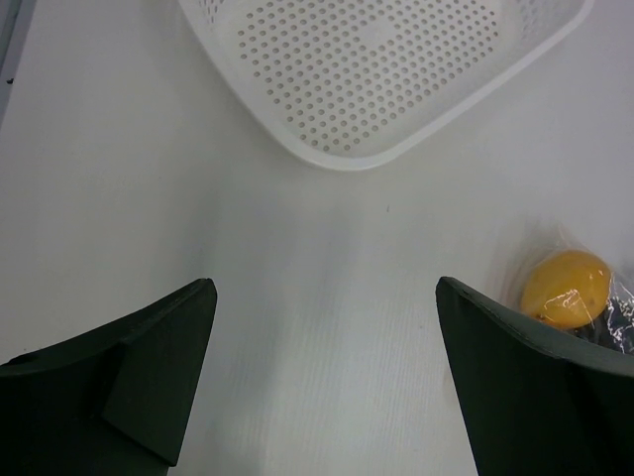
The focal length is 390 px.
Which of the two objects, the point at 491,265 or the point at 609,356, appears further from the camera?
the point at 491,265

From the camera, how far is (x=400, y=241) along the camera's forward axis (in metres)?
0.38

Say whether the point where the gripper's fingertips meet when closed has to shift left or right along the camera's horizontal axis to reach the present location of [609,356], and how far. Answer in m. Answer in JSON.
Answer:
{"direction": "right", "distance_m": 0.056}

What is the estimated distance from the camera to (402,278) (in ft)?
1.22

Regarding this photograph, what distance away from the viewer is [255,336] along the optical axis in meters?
0.34

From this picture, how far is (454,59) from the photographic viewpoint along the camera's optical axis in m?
0.41

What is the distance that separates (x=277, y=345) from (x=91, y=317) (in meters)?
0.16

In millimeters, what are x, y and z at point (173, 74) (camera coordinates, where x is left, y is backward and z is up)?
(138, -356, 152)

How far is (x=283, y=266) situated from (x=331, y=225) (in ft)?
0.19

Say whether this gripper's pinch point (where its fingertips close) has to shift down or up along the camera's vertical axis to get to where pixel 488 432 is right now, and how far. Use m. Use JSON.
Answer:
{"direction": "down", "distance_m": 0.033}

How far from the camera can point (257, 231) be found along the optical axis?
35.3cm

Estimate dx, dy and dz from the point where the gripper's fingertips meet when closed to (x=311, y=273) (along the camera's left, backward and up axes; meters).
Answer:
(0.011, -0.208, -0.013)

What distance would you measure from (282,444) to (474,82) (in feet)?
1.32

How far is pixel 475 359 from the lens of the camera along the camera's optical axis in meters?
0.11

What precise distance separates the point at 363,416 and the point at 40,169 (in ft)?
1.17

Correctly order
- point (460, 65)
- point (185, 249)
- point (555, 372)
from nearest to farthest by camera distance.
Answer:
point (555, 372)
point (185, 249)
point (460, 65)

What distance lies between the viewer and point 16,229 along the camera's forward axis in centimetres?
31.9

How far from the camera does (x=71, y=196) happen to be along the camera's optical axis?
33.0cm

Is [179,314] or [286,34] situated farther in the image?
[286,34]

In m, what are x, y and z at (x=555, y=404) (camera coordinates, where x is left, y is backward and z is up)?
(-0.044, -0.072, -0.031)

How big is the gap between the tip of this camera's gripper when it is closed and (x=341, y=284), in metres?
0.21

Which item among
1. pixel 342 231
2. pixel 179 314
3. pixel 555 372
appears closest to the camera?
pixel 555 372

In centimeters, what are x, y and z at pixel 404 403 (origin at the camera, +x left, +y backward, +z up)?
(-7.7, -35.8, -15.3)

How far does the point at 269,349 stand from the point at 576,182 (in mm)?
369

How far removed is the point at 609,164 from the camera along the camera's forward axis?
430mm

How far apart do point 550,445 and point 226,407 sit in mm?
305

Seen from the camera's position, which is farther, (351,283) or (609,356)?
(351,283)
